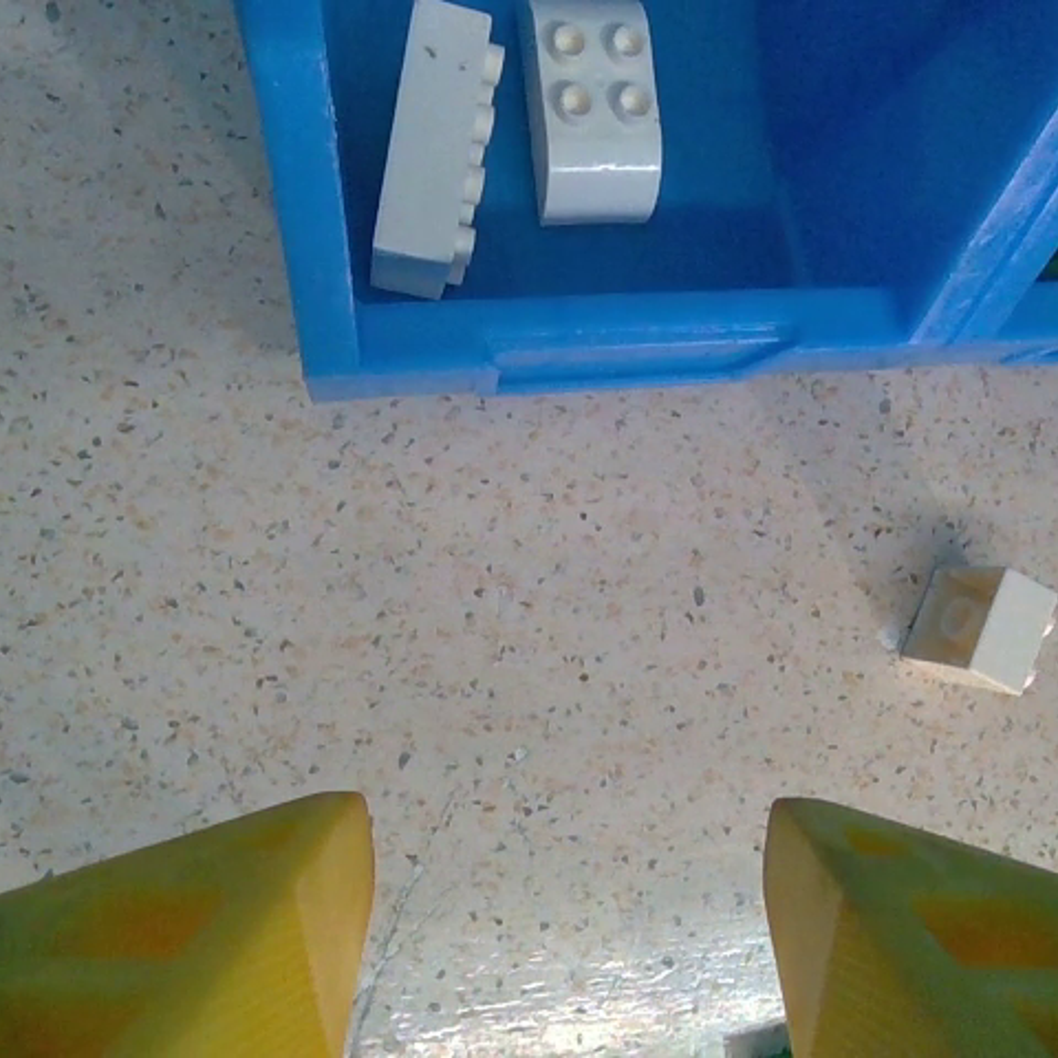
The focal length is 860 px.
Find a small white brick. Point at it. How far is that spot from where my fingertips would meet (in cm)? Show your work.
Where the fingertips would meet: at (567, 843), depth ≈ 9.3 cm
Small white brick: at (979, 627), depth ≈ 23.7 cm
Ahead = object depth − fingertip depth = 23.7 − 9.3 = 14.4 cm
Right of the fingertips ≈ 11.7 cm
Down from the fingertips ≈ -0.7 cm
Straight-line distance = √(ahead² + right² + down²) = √(14.4² + 11.7² + (-0.7)²) = 18.6 cm
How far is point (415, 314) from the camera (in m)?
0.18
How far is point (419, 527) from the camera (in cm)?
23.5
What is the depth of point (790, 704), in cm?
25.6
